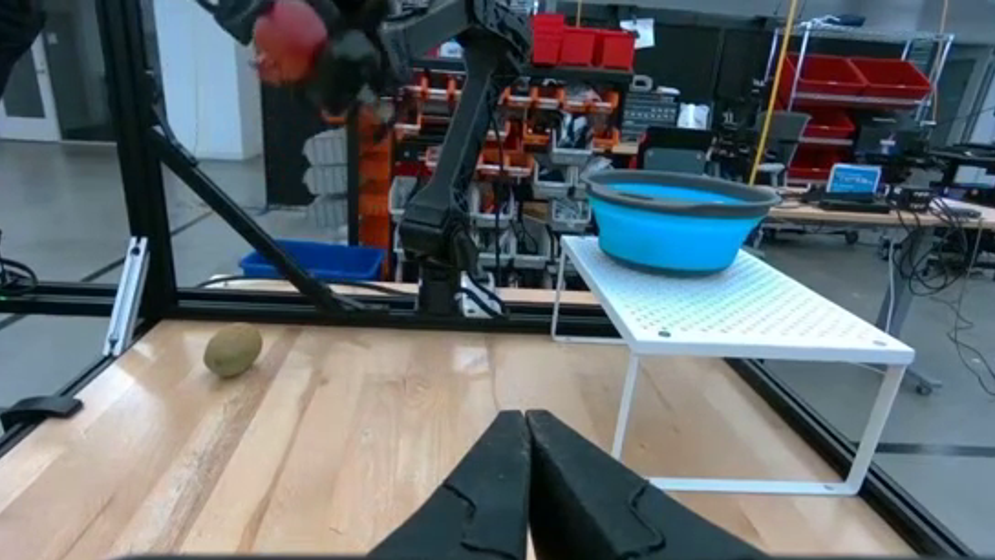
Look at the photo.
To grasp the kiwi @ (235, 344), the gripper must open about 64 millimetres.
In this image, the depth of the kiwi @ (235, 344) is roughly 625 millimetres.
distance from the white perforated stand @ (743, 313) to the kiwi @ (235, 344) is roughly 497 millimetres
